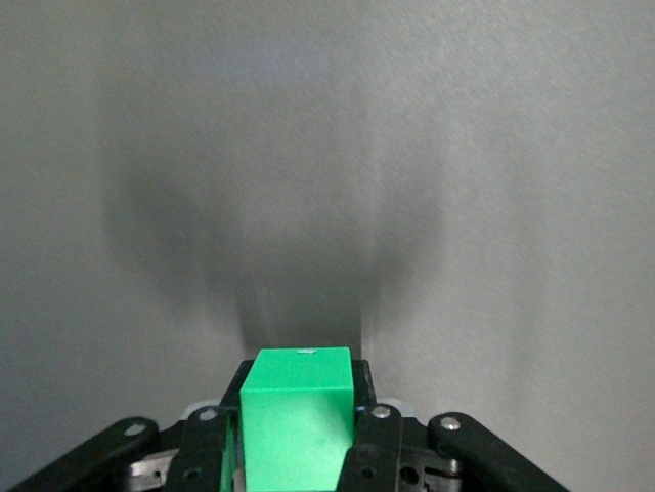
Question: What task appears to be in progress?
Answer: The gripper appears to be picking up or placing a green block.

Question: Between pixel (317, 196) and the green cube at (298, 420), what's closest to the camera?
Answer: the green cube at (298, 420)

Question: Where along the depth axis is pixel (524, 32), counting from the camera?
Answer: 0.15 meters

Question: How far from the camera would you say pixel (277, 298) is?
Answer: 0.17 meters

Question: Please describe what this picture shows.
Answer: The picture shows a green block between the black fingers of a gripper, with a plain grey surface and soft shadows beyond it.

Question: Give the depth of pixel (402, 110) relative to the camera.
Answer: 0.16 meters

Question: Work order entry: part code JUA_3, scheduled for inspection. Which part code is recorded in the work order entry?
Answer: The recorded part code is JUA_3.

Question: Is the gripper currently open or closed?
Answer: The gripper is closed on an object held between its fingers.

